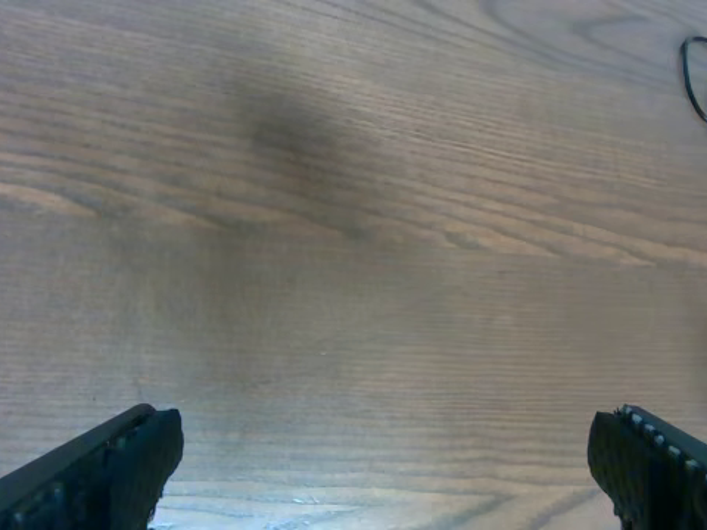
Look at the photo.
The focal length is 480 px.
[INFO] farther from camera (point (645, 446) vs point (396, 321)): point (396, 321)
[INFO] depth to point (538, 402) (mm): 352
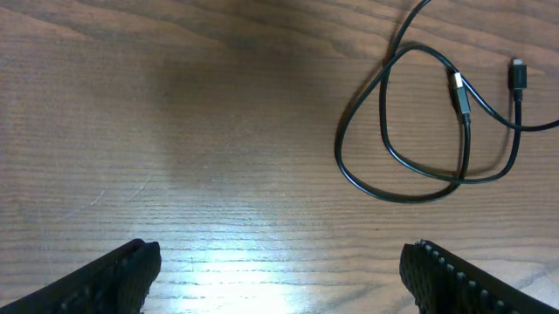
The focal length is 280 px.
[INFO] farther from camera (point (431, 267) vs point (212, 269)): point (212, 269)
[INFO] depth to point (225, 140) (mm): 199
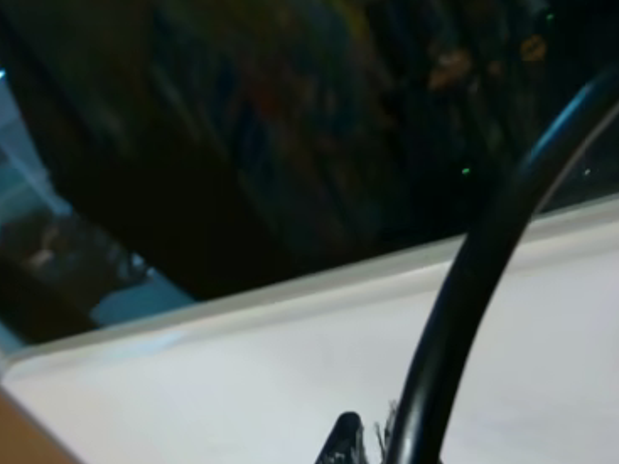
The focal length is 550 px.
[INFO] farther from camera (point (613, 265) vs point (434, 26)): point (434, 26)
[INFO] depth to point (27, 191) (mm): 910
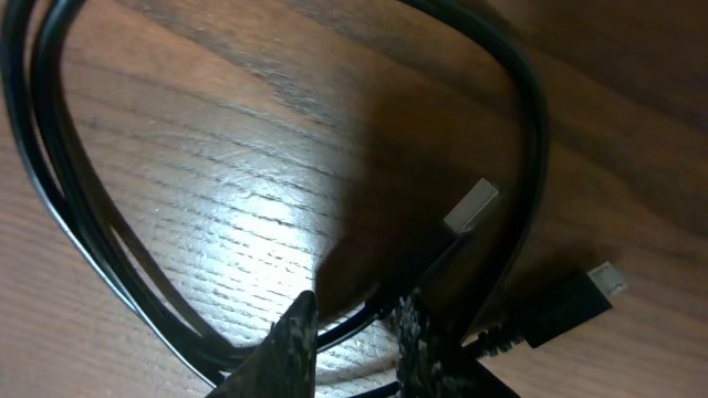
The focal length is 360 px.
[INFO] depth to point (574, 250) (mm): 89
